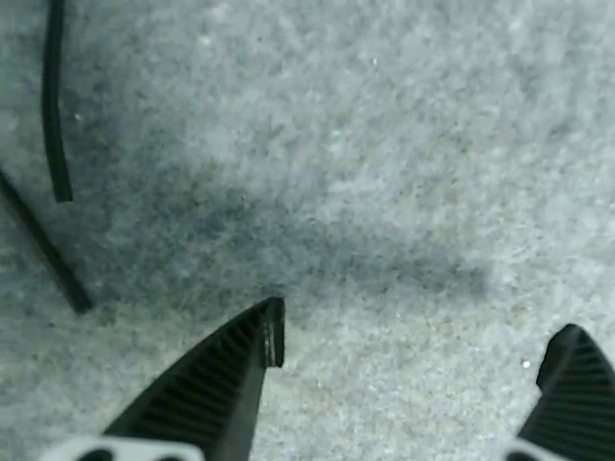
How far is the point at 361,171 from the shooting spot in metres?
0.127

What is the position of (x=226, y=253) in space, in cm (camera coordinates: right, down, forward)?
(-2.8, 0.7, 13.0)

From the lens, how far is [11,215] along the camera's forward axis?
0.127 m

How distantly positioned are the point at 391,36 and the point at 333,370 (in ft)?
0.329

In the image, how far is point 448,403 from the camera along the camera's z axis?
0.454ft

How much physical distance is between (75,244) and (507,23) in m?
0.140

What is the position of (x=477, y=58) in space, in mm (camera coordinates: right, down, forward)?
(45, -49, 123)

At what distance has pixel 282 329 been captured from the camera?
11.6 cm

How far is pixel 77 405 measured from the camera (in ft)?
0.449

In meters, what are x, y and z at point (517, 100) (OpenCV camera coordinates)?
(0.057, -0.037, 0.124)

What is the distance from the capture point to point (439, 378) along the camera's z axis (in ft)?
0.450

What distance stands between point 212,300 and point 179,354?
2.1cm

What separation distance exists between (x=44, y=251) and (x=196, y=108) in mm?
62

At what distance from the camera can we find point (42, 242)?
0.128m

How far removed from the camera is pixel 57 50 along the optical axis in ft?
0.387

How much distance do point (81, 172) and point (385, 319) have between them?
100mm

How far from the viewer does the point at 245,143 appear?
12.5 cm

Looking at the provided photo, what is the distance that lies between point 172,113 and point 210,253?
0.041 metres
